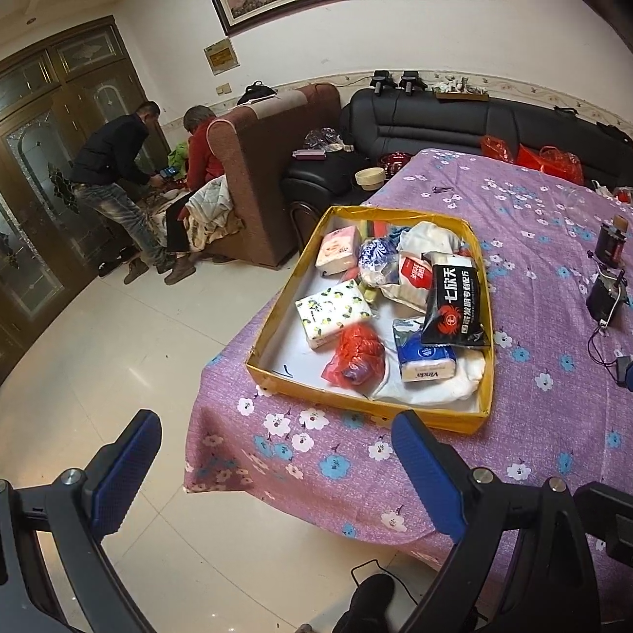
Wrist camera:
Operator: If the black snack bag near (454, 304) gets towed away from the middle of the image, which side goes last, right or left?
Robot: left
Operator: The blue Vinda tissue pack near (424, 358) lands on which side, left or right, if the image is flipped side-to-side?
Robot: left
